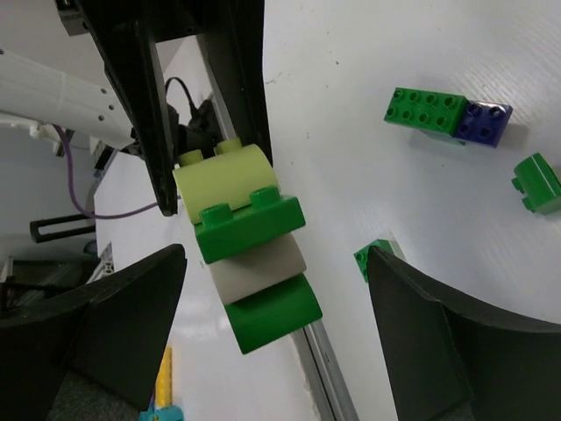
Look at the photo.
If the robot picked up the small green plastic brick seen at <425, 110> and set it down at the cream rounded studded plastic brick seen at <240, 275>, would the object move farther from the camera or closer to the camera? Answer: closer
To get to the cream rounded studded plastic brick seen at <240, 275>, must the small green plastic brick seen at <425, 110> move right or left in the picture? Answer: left
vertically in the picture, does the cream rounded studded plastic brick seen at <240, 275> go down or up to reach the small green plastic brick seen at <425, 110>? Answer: up
